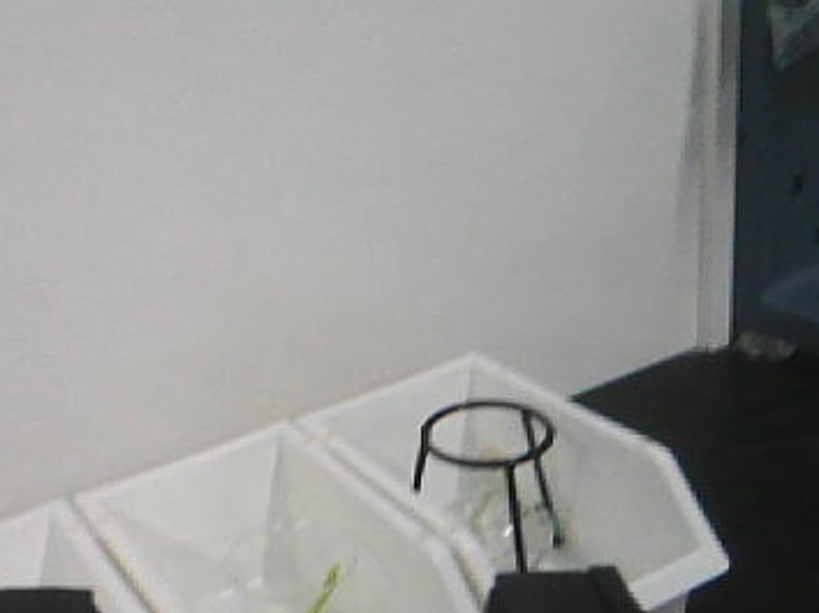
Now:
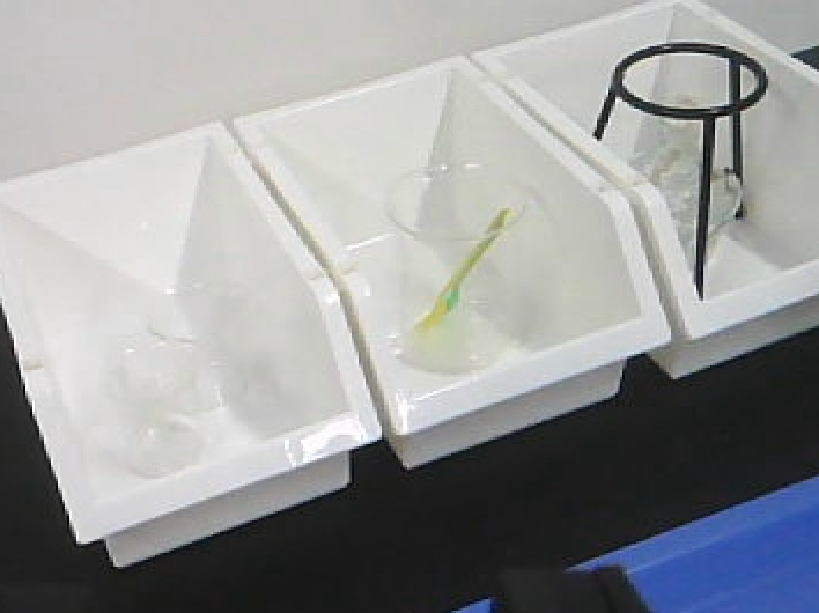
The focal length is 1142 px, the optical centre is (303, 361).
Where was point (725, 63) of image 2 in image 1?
[517, 415]
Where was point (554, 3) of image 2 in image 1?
[367, 366]
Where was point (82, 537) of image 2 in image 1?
out of view
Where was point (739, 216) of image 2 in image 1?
[557, 544]
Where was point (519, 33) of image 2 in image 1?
[340, 393]
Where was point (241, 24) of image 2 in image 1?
[82, 406]
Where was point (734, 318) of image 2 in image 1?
out of view
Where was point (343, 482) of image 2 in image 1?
out of view
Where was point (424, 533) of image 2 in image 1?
out of view
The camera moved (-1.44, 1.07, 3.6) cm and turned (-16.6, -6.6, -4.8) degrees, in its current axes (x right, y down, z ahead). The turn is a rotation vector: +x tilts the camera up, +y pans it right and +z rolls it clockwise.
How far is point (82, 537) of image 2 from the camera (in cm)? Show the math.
Same point in image 1: out of view, so can't triangulate
Depth by eye ≈ 52.1 cm
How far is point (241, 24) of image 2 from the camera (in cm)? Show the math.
Same point in image 1: (82, 406)
Lens distortion: small
Corrected for the turn = (82, 406) rotated by (16.6, 6.6, 4.8) degrees = (223, 57)
Parallax in y = 57 - 24 = 33 px
Pixels from centre = 57 - 361 = -304 px
Depth = (focal length · move down - pixels from centre · move ahead) / parallax = (1142 · 1.07 - (-304) · 3.6) / 33 = (1221.94 - (-1094.4)) / 33 = 2316.34 / 33 = 70.2 cm
